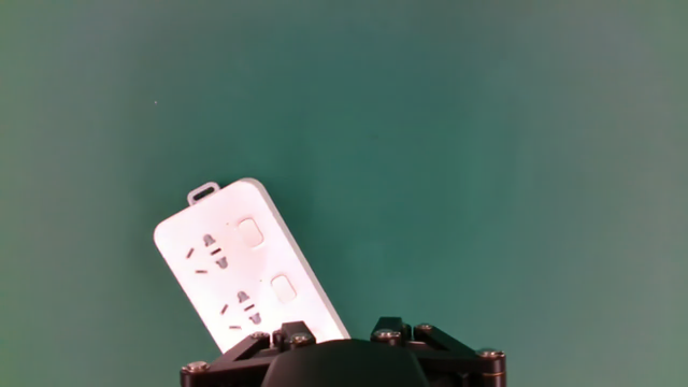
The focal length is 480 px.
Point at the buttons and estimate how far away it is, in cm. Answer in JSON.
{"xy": [254, 231], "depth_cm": 30.8}
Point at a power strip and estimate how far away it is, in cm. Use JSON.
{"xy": [242, 269], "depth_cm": 31.0}
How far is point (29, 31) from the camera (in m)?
0.312
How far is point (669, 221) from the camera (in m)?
0.347
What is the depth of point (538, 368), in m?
0.355
